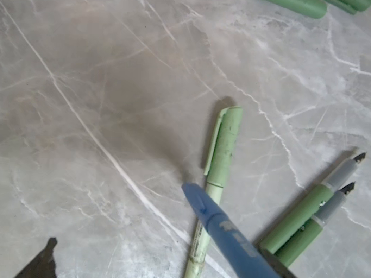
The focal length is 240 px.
Give the along-axis distance from the fingertip plane to the pale green pen at (199, 247). I need it in millimeters. -> Around 58 mm
Which way should the end effector shift to line up with the blue pen at (238, 243), left or right? -> Right
Is the pale green pen at (199, 247) on the left or right of the gripper as seen in the photo? -> Right
How far away does the blue pen at (238, 243) sit from the point where this was shot in millimeters? -> Around 97 mm
